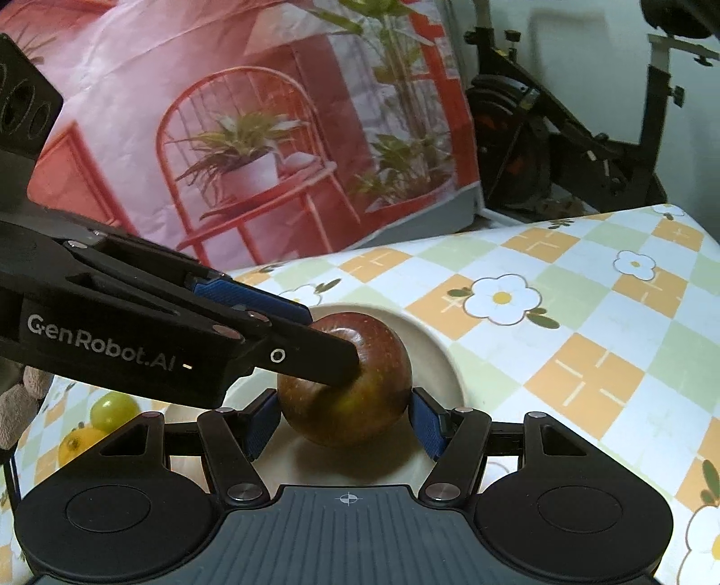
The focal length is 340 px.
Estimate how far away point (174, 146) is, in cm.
67.0
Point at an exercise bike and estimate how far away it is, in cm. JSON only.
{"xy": [533, 145], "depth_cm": 86.8}
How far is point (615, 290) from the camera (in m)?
0.184
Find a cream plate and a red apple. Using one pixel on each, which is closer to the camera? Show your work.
Cream plate: at (393, 457), depth ≈ 15.7 cm
Red apple: at (348, 415), depth ≈ 12.0 cm
Depths: 12.0 < 15.7
Closer to the camera: red apple
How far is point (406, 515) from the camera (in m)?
0.052
